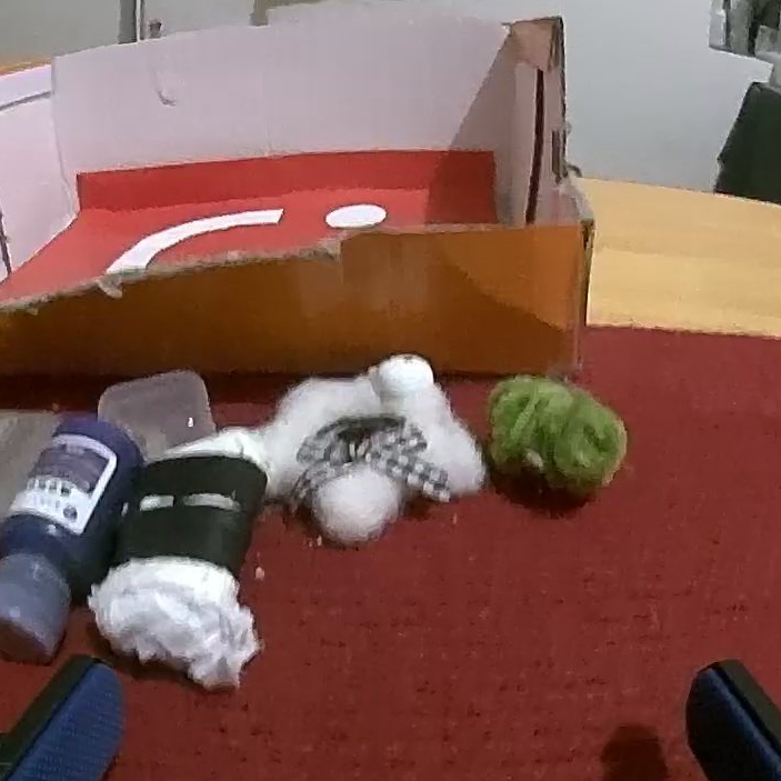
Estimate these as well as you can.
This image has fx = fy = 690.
If a tool must reach the white plush toy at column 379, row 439 from the side facing the green pom-pom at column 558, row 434, is that right or left, from the camera's view? Answer in JSON.
=> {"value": "right"}
Pulling the green pom-pom toward the side edge of the photo it's closest to: right or left? Answer in JSON.
=> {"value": "right"}
If you reflected this image in a mirror held along its bottom edge, would the reflection show the white plush toy to the left or right of the dark blue bottle at column 58, row 534? Answer in JSON.
=> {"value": "right"}
Which way should the gripper drift, right or left, to steer clear of the dark blue bottle at column 58, row 534? Answer in JSON.
=> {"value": "right"}
